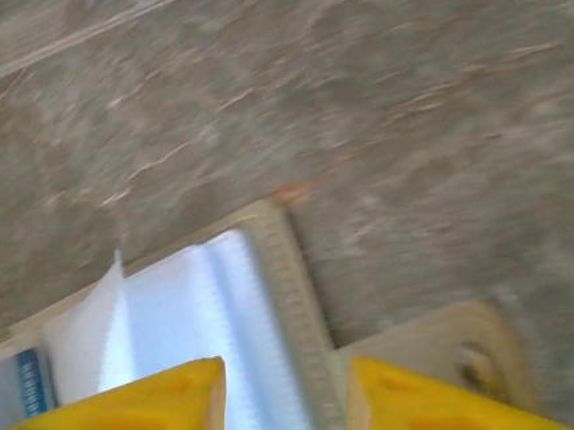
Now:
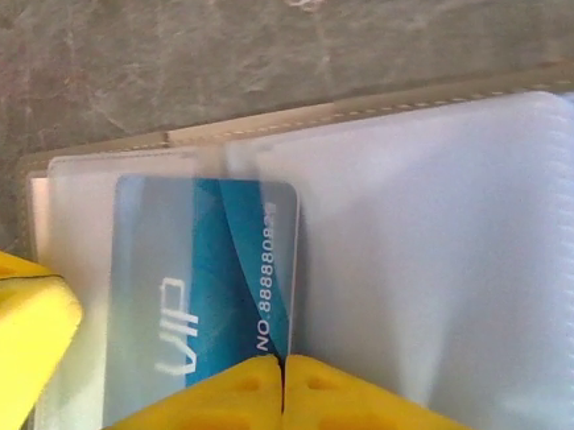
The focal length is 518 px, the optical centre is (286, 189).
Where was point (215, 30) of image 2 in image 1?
[54, 230]
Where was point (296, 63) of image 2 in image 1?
[107, 242]
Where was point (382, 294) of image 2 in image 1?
hidden
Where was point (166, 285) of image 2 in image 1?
hidden
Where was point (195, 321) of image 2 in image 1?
out of view
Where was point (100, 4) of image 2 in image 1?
out of view
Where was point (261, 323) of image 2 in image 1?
hidden
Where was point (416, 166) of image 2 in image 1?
[183, 290]
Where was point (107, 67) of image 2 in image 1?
out of view
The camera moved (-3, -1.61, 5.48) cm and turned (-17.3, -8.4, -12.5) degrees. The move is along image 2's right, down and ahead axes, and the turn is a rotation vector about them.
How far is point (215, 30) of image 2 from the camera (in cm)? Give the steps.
Match in image 1: (54, 230)
Lens distortion: small
With the camera's turn undone = (54, 230) rotated by (17.3, 8.4, 12.5) degrees = (147, 32)
Parallax in x = 147 − 215 = -68 px
Pixels from centre = 147 − 286 = -139 px
Depth = (focal length × move right − pixels from centre × move ahead) / parallax = (518 × (-3) − (-139) × 5.48) / (-68) = (-1554 − (-761.72)) / (-68) = -792.28 / (-68) = 11.7 cm
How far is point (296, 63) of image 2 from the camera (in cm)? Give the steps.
Match in image 1: (107, 242)
Lens distortion: small
With the camera's turn undone = (107, 242) rotated by (17.3, 8.4, 12.5) degrees = (195, 54)
Parallax in x = 195 − 296 = -101 px
Pixels from centre = 195 − 286 = -91 px
Depth = (focal length × move right − pixels from centre × move ahead) / parallax = (518 × (-3) − (-91) × 5.48) / (-101) = (-1554 − (-498.68)) / (-101) = -1055.32 / (-101) = 10.4 cm
